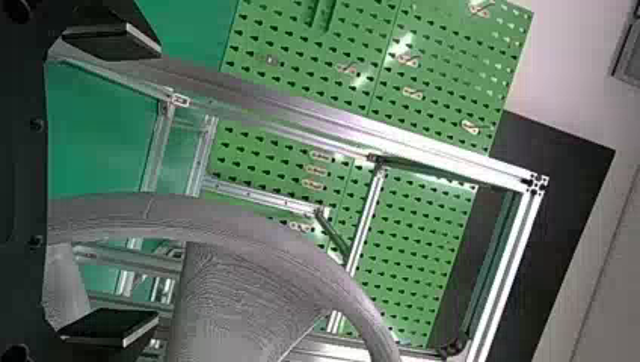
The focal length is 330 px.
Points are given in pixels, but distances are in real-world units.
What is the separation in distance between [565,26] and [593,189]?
2.291 feet

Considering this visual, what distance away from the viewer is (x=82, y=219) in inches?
4.65

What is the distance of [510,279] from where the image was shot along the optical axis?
11.87 inches

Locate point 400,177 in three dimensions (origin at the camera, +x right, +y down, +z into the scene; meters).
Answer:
(0.292, -0.022, 1.167)

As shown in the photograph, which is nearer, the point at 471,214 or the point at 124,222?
the point at 124,222

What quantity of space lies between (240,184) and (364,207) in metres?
0.524

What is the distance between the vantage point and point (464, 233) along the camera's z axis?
1.302 meters

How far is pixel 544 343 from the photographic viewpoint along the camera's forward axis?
4.828ft

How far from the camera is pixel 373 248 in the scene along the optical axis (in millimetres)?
1182

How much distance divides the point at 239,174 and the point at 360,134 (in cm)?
85.4

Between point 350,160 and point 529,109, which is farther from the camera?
point 529,109

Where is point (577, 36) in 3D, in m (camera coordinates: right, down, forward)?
(1.068, -0.606, 1.335)

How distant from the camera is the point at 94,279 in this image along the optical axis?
0.492 m

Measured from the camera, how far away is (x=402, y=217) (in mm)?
1187

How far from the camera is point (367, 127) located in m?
0.261

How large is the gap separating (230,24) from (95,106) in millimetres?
732

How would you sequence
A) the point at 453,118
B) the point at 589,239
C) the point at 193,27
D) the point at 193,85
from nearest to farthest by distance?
1. the point at 193,85
2. the point at 193,27
3. the point at 453,118
4. the point at 589,239

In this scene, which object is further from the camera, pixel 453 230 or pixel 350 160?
pixel 453 230

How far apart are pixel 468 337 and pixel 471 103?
1062 millimetres

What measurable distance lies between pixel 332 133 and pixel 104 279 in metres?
0.506

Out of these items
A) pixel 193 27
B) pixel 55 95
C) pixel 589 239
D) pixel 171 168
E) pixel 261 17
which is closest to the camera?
pixel 55 95

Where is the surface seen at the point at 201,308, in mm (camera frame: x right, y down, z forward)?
(-57, 61, 158)

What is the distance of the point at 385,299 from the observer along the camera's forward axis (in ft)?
3.990
